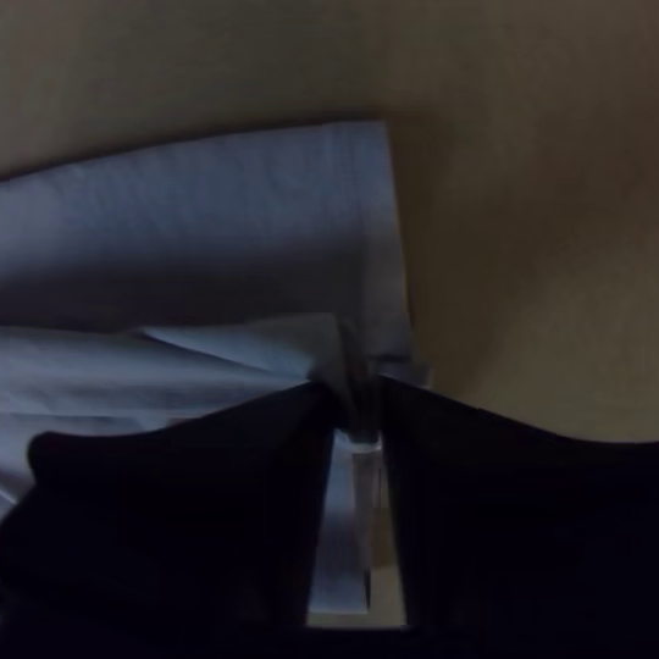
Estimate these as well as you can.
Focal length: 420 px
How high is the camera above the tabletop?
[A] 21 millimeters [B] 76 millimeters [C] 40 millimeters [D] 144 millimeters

[D] 144 millimeters

